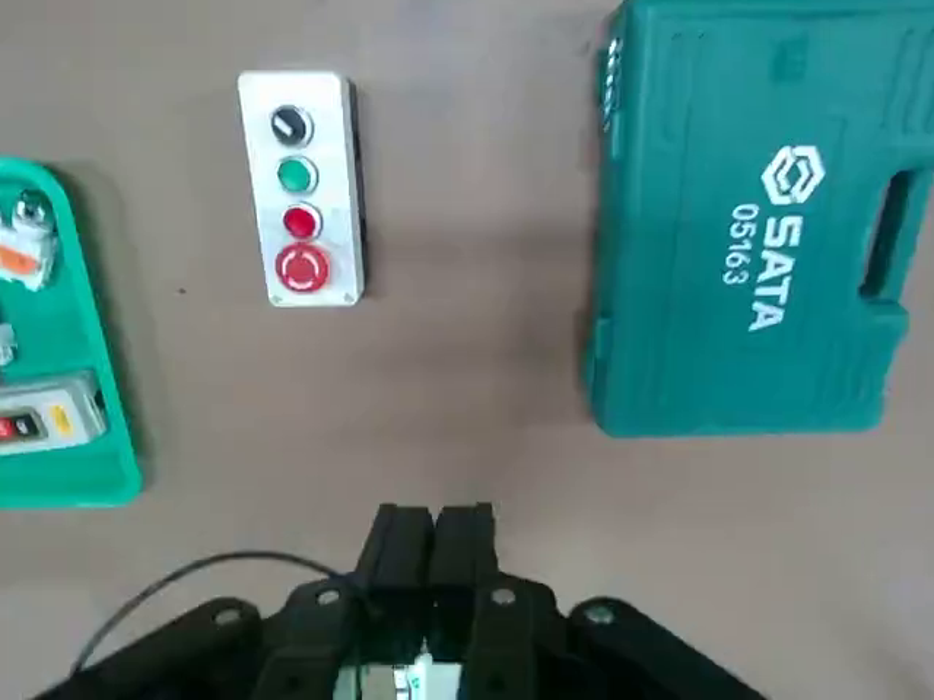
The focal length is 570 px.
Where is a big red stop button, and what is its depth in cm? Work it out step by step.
Position in the image: (302, 269)
Edge pixels: (276, 267), (330, 267)
Size in pixels = 330 − 276 = 54 px
Actual size ≈ 3.9 cm
Distance = focal length × actual size / size in pixels = 570 × 3.9 / 54 = 41.2 cm
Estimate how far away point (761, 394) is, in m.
0.477
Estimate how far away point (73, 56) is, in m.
0.439
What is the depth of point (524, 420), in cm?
56.8
